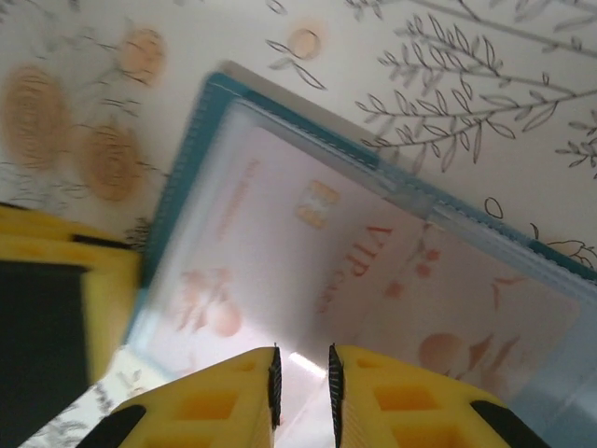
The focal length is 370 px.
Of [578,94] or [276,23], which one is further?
[276,23]

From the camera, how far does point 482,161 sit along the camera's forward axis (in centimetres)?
9.5

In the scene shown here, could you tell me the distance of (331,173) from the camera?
104 millimetres

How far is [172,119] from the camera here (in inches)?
4.79

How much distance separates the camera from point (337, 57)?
103 mm

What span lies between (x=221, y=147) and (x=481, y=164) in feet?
0.246

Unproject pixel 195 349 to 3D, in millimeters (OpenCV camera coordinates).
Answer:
(-34, 41, 118)

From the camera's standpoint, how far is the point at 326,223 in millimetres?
103

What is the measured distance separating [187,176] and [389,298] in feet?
0.243

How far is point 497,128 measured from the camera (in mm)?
93

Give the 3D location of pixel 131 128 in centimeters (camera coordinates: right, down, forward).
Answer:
(-6.0, -3.3, 12.7)

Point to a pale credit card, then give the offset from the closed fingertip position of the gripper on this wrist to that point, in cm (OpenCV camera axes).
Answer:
(280, 233), offset (-0.7, -3.3, 1.3)

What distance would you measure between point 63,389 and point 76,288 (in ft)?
0.095

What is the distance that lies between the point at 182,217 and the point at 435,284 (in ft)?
0.262

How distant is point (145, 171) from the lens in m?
0.128

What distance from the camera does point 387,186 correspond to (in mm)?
101

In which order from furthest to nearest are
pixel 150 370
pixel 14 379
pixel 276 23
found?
pixel 150 370 → pixel 276 23 → pixel 14 379

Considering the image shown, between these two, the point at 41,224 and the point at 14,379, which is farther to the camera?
the point at 41,224
